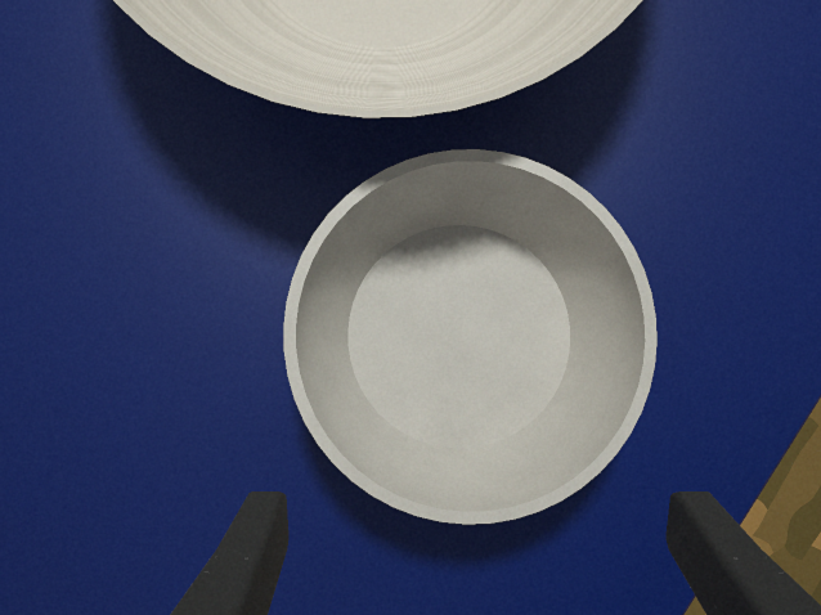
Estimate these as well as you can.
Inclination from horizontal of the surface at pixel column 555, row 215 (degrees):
70
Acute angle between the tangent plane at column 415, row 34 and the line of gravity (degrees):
90
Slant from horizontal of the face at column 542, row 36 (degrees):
54
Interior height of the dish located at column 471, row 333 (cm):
4.0
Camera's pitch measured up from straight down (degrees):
4
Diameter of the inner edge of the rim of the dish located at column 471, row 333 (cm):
12.2
